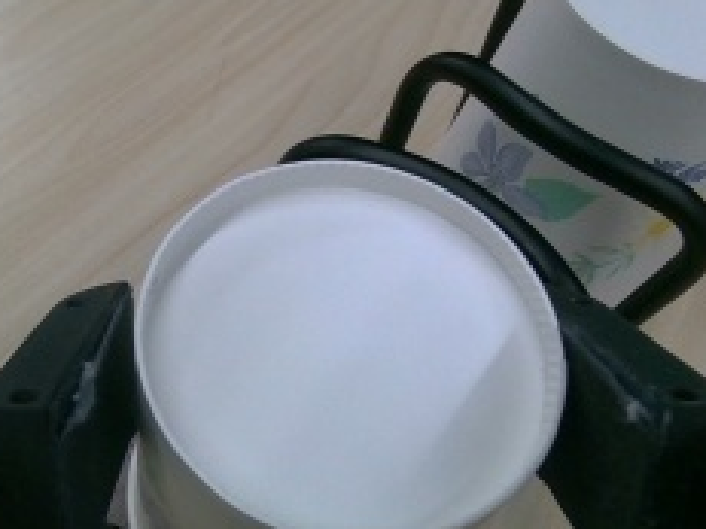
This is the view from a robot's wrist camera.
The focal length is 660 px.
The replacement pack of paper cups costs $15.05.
Quick one: depth of the surface at (x=101, y=256)?
24.0 centimeters
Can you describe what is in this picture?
A round white cup-like object sits between two dark gripper jaws beside a black bent rod, with a flower-patterned white container behind it on a light wood-look surface.
From where the camera is, is the surface at (x=260, y=445) the more distant one compared to the holder at (x=527, y=135)? Return a boolean.
false
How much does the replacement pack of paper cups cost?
The replacement pack costs $15.05.
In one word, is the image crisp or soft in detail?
Soft
Quick one: depth of the surface at (x=442, y=460)?
8.0 centimeters
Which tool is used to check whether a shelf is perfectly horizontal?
A spirit level
i need the depth for the point at (x=348, y=363)
8.5 centimeters
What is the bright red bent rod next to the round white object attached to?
The rod is black, not red.
